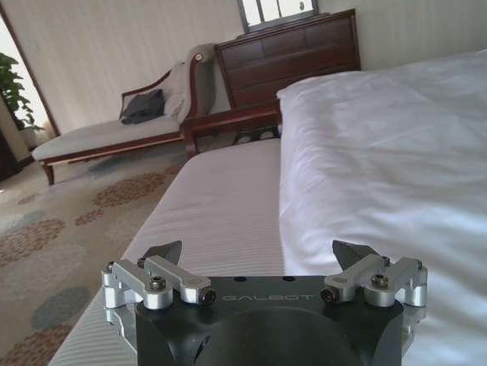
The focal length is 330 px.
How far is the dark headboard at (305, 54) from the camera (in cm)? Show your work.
Physical span ≈ 113.3 cm
Edge pixels: (223, 76), (357, 41)
Span in the image = √((357 - 223)² + (76 - 41)²) = 138 px
Depth = focal length · physical span / span in the image = 330 · 113.3 / 138 = 270.9 cm
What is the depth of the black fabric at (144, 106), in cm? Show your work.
Physical span ≈ 40.8 cm
Edge pixels: (122, 113), (164, 101)
Span in the image = √((164 - 122)² + (113 - 101)²) = 44 px
Depth = focal length · physical span / span in the image = 330 · 40.8 / 44 = 306.0 cm
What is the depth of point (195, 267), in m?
0.719
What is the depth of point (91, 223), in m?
2.187
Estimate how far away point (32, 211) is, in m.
2.672
